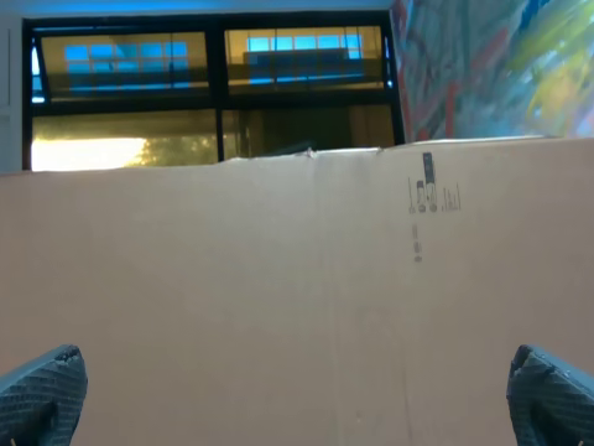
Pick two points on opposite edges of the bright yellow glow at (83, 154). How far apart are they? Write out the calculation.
Physical size ≈ 66.7 cm
Endpoints: (32, 156), (138, 153)
Size in the image = √((138 - 32)² + (156 - 153)²) = 106 px
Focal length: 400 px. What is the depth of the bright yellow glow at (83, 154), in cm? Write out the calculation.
Distance from the camera = focal length × physical size / size in the image = 400 × 66.7 / 106 = 251.7 cm
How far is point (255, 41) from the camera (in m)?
2.716
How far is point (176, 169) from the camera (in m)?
0.819
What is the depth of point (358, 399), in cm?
77.7
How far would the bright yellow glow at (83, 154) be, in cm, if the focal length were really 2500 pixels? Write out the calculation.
Distance from the camera = focal length × physical size / size in the image = 2500 × 66.7 / 106 = 1573.1 cm
